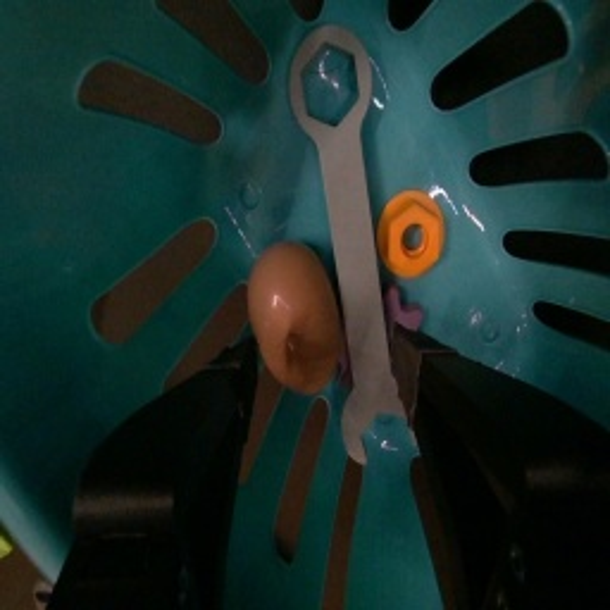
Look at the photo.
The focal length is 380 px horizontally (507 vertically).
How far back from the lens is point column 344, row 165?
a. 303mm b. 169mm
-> b
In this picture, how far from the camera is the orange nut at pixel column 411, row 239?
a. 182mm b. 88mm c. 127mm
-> a
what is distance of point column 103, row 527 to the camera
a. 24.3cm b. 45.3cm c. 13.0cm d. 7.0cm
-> d
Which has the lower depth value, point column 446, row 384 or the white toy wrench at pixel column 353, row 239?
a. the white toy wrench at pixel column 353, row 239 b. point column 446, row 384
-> b
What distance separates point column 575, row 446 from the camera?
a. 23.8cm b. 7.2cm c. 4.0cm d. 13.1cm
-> b
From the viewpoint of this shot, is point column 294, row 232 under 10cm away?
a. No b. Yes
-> a
